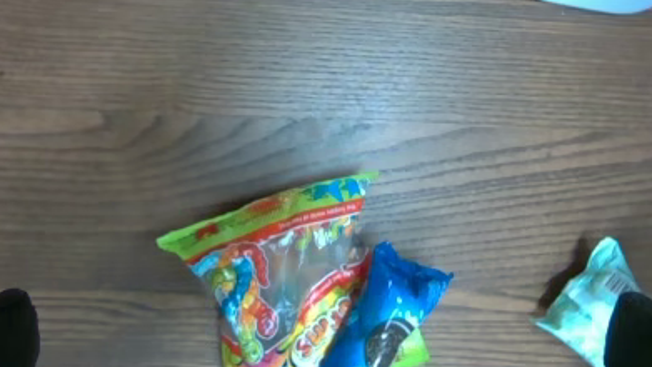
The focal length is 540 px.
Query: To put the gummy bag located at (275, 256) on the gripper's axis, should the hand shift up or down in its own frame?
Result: down
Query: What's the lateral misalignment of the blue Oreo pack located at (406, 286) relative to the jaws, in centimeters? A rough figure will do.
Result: 6 right
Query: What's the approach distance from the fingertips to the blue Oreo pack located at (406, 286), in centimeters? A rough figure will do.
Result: 19
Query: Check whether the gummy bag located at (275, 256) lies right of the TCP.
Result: No
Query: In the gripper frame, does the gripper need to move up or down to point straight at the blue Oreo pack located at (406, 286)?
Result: down
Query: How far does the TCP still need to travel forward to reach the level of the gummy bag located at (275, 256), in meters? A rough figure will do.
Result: 0.19
